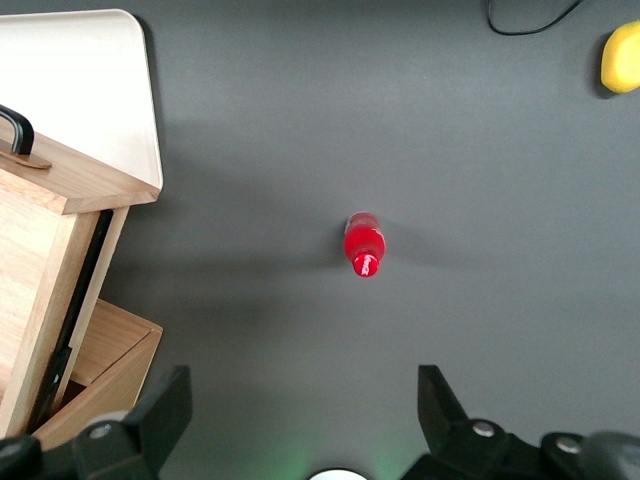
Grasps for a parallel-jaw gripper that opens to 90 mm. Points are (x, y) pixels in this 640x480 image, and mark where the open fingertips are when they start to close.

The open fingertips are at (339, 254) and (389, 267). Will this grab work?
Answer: Yes

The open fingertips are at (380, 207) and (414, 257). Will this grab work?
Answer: No

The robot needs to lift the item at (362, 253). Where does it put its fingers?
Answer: [[341, 254], [388, 248]]

